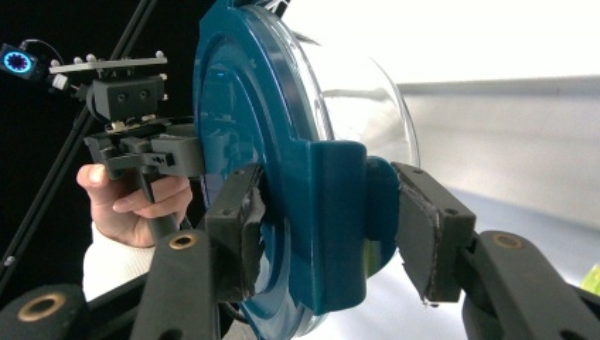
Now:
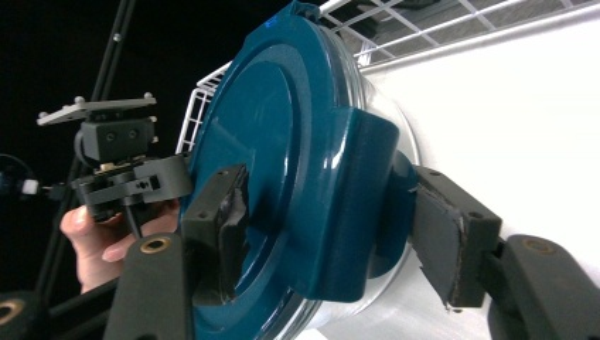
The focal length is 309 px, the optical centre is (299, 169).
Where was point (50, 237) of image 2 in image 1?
[68, 135]
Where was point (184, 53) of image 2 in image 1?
out of view
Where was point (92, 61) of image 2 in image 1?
out of view
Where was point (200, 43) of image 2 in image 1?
out of view
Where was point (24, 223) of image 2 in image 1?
[47, 115]
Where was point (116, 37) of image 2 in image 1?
out of view
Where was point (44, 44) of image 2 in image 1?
out of view
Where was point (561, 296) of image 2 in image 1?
on the gripper
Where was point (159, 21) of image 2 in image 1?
out of view
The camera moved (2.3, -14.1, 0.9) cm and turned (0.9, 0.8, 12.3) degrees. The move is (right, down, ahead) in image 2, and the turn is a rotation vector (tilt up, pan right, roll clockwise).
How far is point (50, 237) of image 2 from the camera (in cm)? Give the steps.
Same point in image 1: (68, 135)
Lens distortion: small
Without the rotation = (68, 135) rotated by (-0.9, -0.8, -12.3) degrees = (60, 190)
Shift in y = 190 - 237 = -47 px
Pixels from centre = 190 - 169 = 21 px
Depth = (focal length * move down - pixels from centre * move ahead) / shift = (309 * (-14.1) - 21 * 0.9) / (-47) = (-4356.9 - 18.9) / (-47) = -4375.8 / (-47) = 93.1 cm
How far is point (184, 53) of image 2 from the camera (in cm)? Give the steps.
Same point in image 1: out of view, so can't triangulate
Estimated depth ≈ 115.0 cm
